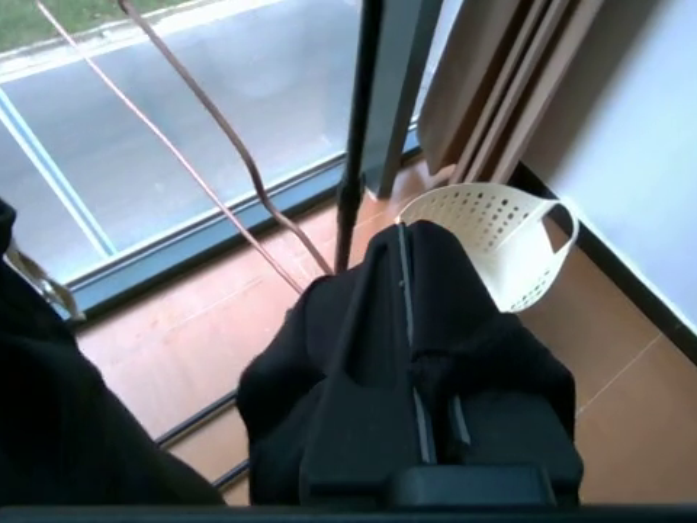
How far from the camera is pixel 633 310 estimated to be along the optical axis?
143.4 cm

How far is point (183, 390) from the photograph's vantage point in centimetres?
116.4

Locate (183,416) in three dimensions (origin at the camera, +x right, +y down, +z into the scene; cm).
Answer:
(-38.6, 36.5, 113.4)

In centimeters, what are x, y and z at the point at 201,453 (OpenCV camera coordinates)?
(-33.2, 43.8, 108.9)

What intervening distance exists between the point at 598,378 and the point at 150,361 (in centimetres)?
121.1

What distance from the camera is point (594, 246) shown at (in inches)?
58.06

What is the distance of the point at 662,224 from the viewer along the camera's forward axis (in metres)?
1.246

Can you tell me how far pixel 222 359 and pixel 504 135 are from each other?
0.955 m

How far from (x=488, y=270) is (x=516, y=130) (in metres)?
0.401

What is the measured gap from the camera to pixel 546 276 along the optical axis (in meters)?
1.263

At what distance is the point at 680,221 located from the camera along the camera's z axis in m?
1.203

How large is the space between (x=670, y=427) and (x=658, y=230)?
1.809ft

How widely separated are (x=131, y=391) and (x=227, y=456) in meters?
0.284

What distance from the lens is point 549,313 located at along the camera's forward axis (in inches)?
54.93

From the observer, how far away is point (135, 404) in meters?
1.144

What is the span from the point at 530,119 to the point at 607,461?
35.90 inches

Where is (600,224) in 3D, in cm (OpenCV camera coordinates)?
(78.4, -11.5, 142.1)

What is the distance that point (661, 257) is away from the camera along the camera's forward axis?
1.291 m
